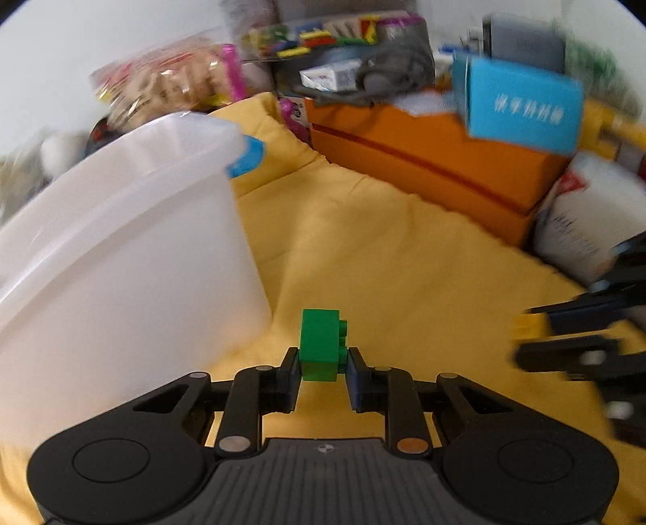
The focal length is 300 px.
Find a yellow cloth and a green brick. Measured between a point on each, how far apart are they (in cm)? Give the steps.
Yellow cloth: at (404, 263), depth ≈ 23.4 cm
Green brick: at (321, 344), depth ≈ 14.4 cm
Gap across the image ≈ 8.1 cm
Depth gap = 23.4 − 14.4 = 9.0 cm
Distance = √(gap across the image² + depth gap²) = √(8.1² + 9.0²) = 12.1 cm
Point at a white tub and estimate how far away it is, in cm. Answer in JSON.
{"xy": [121, 242], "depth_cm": 10.9}
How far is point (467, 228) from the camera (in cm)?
24.4
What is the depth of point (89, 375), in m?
0.130
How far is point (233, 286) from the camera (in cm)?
17.6
